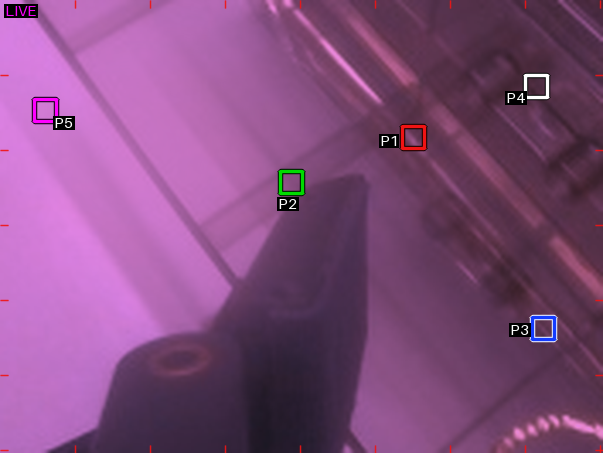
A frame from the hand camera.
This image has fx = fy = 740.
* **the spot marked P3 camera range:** 209 millimetres
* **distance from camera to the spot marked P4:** 141 millimetres
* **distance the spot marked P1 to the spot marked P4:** 68 millimetres
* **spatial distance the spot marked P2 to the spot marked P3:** 89 millimetres
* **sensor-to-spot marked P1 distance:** 207 millimetres
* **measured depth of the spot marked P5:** 248 millimetres
